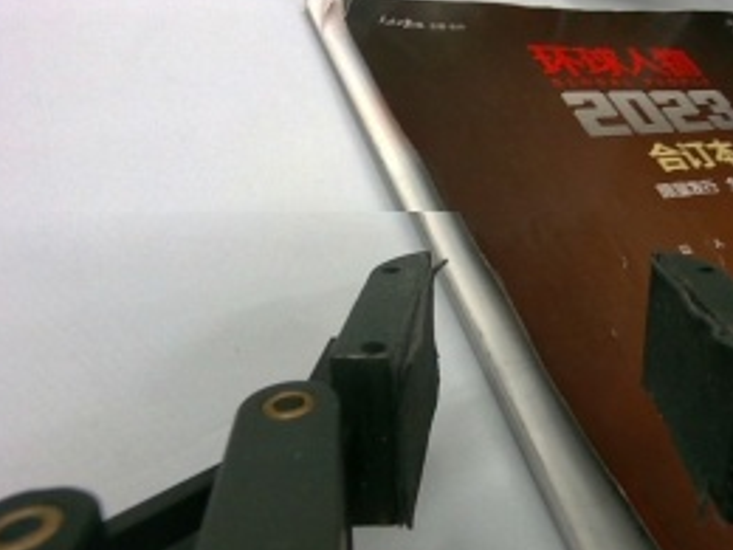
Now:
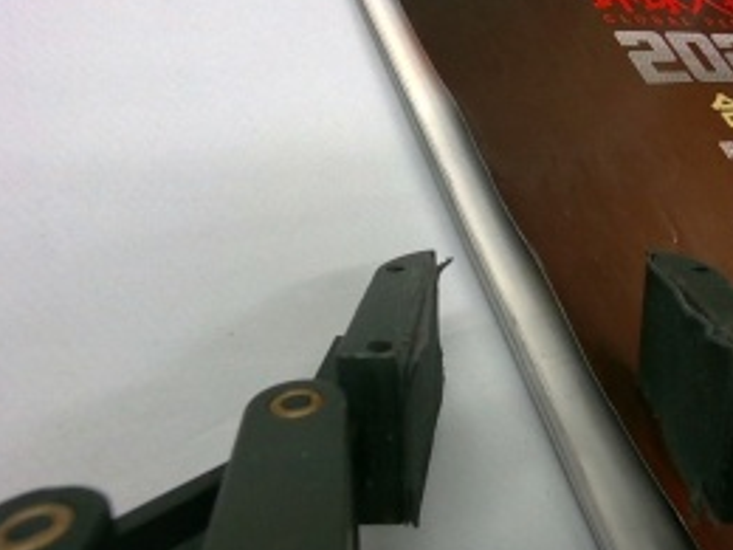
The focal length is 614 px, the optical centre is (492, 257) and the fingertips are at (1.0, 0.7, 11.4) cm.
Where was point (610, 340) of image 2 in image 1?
[570, 350]
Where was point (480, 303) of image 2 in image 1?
[451, 319]
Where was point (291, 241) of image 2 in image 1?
[285, 272]
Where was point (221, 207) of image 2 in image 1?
[221, 246]
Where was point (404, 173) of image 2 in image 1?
[380, 216]
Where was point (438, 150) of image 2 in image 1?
[407, 198]
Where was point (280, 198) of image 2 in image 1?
[273, 238]
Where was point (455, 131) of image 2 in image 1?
[422, 182]
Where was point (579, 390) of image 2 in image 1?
[538, 393]
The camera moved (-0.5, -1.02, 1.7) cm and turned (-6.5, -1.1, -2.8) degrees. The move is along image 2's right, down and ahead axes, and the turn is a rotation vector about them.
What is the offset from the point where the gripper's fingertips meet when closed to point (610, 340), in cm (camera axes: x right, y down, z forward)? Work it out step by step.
Match in image 1: (570, 350)
Lens distortion: small
Without the rotation = (570, 350) rotated by (6.5, 1.1, 2.8) degrees = (578, 284)
Shift in y = 284 - 340 = -56 px
Pixels from centre = 284 - 257 = 27 px
Depth = (focal length * move down - pixels from centre * move ahead) / shift = (614 * (-1.02) - 27 * 1.7) / (-56) = (-626.28 - 45.9) / (-56) = -672.18 / (-56) = 12.0 cm
Right of the camera = (x - centre x) * depth / focal length = (610 - 492) * 12.0 / 614 = 2.3 cm
Down from the camera = (y - centre y) * depth / focal length = (340 - 257) * 12.0 / 614 = 1.6 cm
From the fingertips = (right, down, depth) - fingertips = (2.3, 1.6, 12.0) - (1.0, 0.7, 11.4) = (1.3, 0.9, 0.6) cm
Between the fingers? maybe
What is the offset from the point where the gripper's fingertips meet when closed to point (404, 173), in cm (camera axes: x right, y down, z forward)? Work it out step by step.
Match in image 1: (380, 216)
Lens distortion: small
Without the rotation = (380, 216) rotated by (6.5, 1.1, 2.8) degrees = (394, 140)
Shift in y = 140 - 173 = -33 px
Pixels from centre = 140 - 257 = -117 px
Depth = (focal length * move down - pixels from centre * move ahead) / shift = (614 * (-1.02) - (-117) * 1.7) / (-33) = (-626.28 - (-198.9)) / (-33) = -427.38 / (-33) = 13.0 cm
Right of the camera = (x - centre x) * depth / focal length = (404 - 492) * 13.0 / 614 = -1.9 cm
Down from the camera = (y - centre y) * depth / focal length = (173 - 257) * 13.0 / 614 = -1.8 cm
From the fingertips = (right, down, depth) - fingertips = (-1.9, -1.8, 13.0) - (1.0, 0.7, 11.4) = (-2.9, -2.5, 1.6) cm
Between the fingers? no
